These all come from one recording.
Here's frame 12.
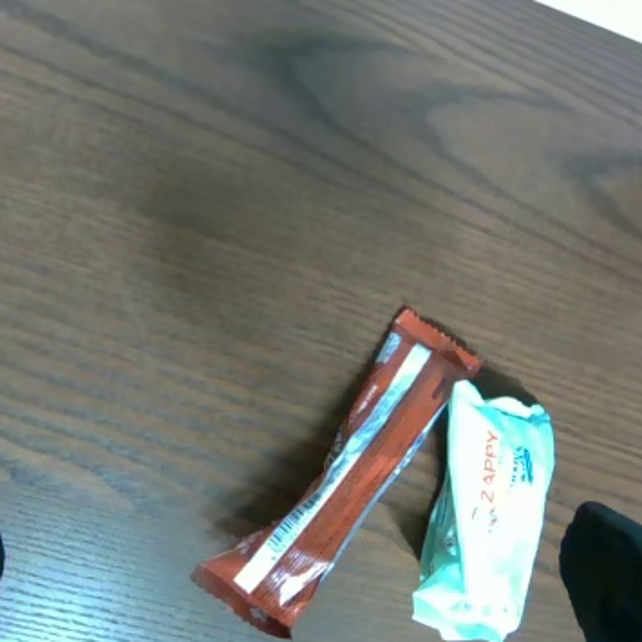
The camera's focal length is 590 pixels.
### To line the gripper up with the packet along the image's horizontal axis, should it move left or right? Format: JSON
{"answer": "right"}

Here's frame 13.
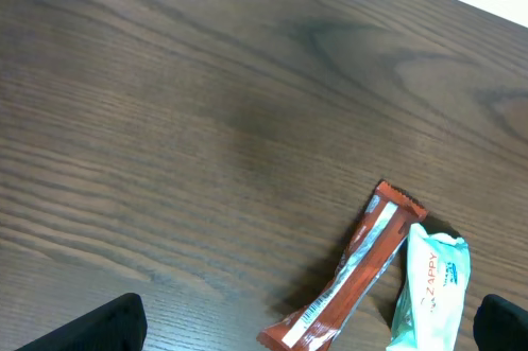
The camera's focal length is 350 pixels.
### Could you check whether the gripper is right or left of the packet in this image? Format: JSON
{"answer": "left"}

